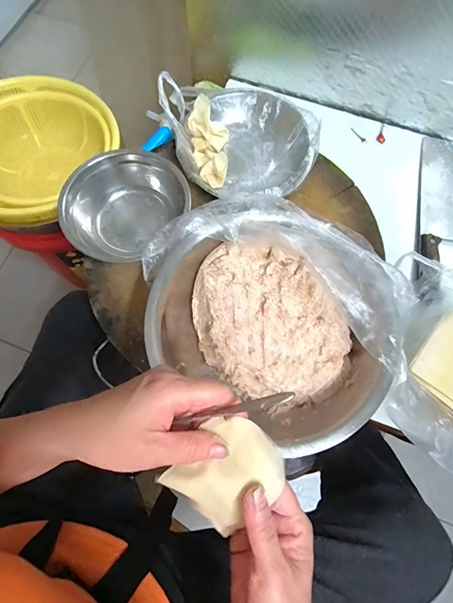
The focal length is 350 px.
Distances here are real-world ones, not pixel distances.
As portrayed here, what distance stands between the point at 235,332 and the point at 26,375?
12.80 inches

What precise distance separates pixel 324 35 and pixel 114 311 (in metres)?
0.595

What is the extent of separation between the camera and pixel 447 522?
3.078 feet

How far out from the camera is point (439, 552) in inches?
16.33

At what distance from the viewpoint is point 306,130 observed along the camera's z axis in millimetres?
513

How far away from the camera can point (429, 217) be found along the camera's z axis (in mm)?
566

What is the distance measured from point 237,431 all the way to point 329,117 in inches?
23.63

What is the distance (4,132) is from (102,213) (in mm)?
437

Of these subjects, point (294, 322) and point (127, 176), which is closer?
point (294, 322)

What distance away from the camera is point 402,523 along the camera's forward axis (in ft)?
1.414

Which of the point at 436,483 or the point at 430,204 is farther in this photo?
the point at 436,483

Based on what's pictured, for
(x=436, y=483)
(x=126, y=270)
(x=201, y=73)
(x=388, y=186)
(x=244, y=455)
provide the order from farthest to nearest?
1. (x=436, y=483)
2. (x=201, y=73)
3. (x=388, y=186)
4. (x=126, y=270)
5. (x=244, y=455)

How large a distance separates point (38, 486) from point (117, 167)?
1.343 ft

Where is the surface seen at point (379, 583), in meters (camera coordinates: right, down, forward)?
(0.170, 0.315, 0.392)

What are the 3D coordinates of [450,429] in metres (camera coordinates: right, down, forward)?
(0.247, 0.142, 0.389)

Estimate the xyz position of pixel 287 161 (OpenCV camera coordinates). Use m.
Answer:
(0.091, -0.209, 0.525)

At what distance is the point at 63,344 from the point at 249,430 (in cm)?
36.6

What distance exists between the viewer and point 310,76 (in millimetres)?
648

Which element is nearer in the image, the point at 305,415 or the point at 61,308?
the point at 305,415

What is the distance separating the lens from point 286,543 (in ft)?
0.842

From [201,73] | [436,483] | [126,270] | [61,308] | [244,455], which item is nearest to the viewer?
[244,455]

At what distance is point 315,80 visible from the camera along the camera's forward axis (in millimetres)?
647

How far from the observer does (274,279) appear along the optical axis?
16.30 inches
